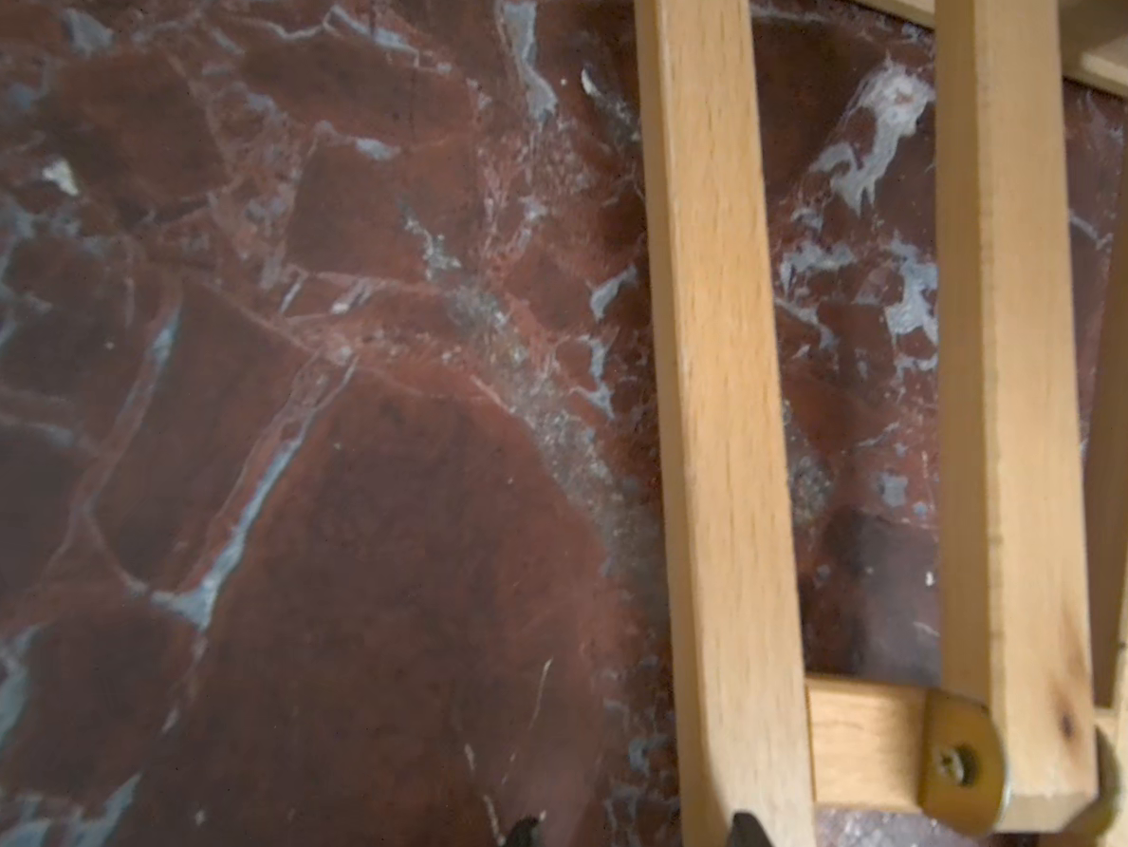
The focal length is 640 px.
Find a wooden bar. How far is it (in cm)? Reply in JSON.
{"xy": [742, 705], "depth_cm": 9.8}
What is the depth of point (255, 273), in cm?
11.7
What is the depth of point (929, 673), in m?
0.135
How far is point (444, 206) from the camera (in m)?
0.130
